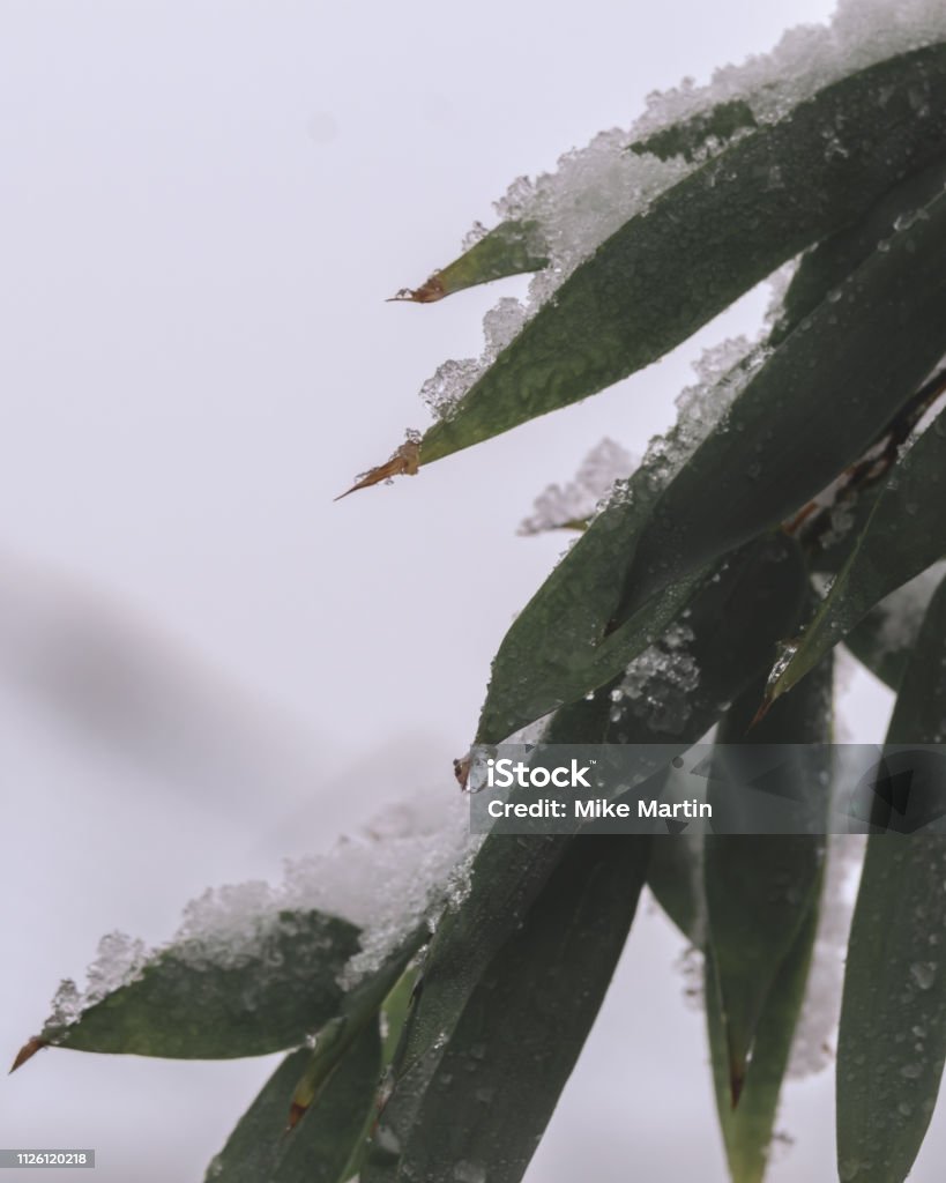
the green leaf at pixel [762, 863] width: 0.022 metres
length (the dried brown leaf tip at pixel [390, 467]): 0.014 metres
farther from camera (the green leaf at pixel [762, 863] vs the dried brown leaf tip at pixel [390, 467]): the green leaf
